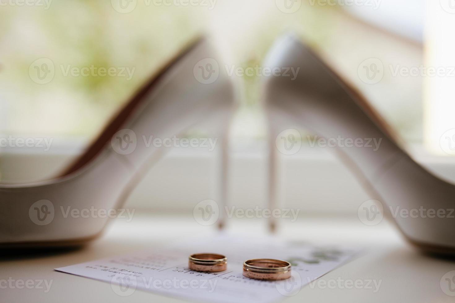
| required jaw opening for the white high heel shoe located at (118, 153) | 82 millimeters |
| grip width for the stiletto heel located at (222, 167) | 11 millimeters |
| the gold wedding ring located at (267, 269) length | 22 millimeters |
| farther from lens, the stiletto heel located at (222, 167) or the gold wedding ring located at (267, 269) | The stiletto heel |
